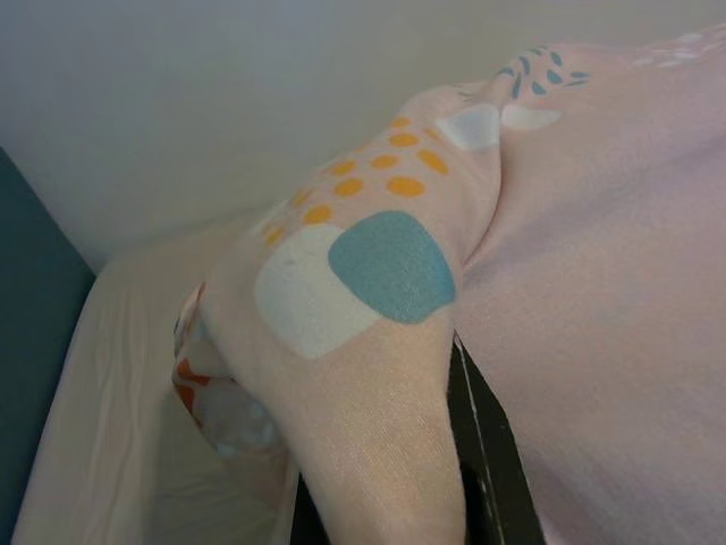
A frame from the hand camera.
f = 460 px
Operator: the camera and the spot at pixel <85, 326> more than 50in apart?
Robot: no
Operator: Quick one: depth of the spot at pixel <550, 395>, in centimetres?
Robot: about 9.4cm
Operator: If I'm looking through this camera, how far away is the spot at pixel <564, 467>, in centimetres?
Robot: about 8.4cm
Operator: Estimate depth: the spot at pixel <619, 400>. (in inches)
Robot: about 3.6in
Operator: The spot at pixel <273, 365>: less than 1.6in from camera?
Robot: no
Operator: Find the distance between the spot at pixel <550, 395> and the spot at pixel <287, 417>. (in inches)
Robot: about 2.2in
